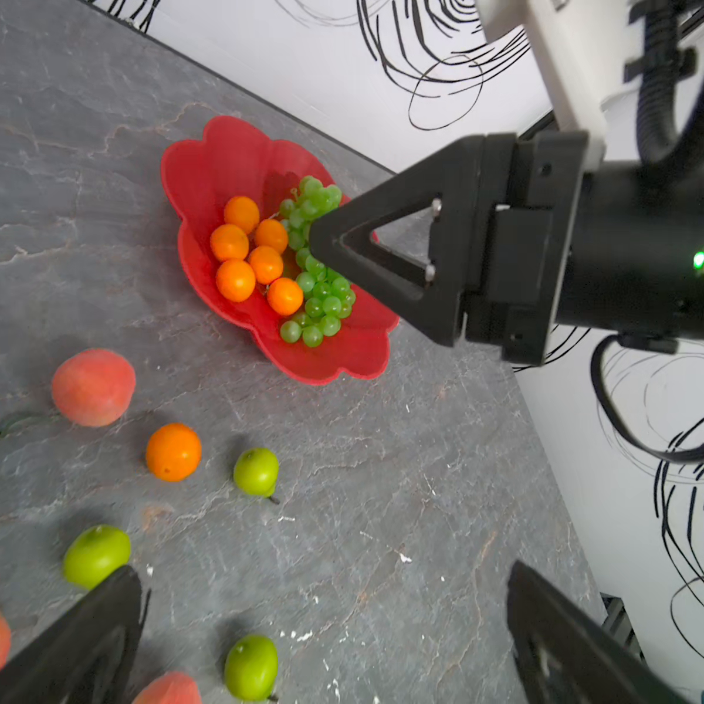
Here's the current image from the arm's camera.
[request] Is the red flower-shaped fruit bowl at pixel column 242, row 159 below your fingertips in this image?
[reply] No
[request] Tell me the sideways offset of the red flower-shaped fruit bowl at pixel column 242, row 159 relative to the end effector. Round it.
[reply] Left 8 centimeters
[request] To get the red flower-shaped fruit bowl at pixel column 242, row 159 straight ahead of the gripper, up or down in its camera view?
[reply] Up
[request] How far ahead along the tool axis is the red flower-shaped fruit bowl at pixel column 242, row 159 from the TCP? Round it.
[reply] Approximately 36 centimeters
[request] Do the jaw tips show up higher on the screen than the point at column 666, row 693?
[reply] Yes
